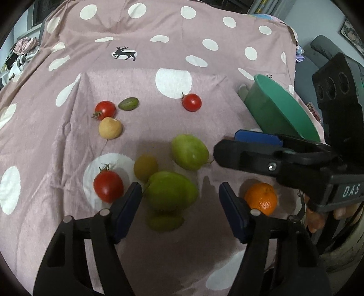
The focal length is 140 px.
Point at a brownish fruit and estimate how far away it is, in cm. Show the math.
Pixel: (145, 167)
Endpoints: (135, 177), (154, 157)
Size in the image = sqrt((154 - 135)^2 + (177 - 157)^2) = 28 px
True size ≈ 2.8 cm
Distance from the camera = focal length * true size / size in the image = 140 * 2.8 / 28 = 14.0 cm
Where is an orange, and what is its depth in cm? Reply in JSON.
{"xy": [262, 198], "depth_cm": 12.9}
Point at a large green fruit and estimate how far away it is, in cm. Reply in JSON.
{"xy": [171, 194], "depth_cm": 11.0}
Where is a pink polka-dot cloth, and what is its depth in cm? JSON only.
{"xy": [145, 75], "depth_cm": 20.5}
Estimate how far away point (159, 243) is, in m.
0.111
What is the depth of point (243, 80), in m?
0.369
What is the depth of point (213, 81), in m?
0.252
